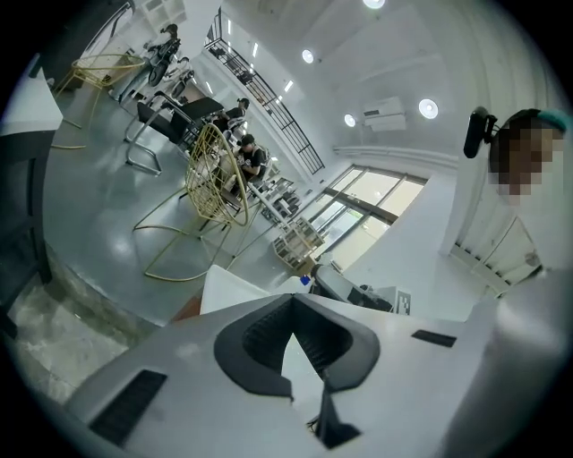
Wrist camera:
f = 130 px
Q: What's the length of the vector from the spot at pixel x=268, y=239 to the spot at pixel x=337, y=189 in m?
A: about 3.73 m
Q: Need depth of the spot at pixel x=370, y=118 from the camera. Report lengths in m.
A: about 3.45 m
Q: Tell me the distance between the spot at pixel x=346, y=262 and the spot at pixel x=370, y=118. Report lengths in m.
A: about 4.82 m
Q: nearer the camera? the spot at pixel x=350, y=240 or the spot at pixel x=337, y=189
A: the spot at pixel x=350, y=240
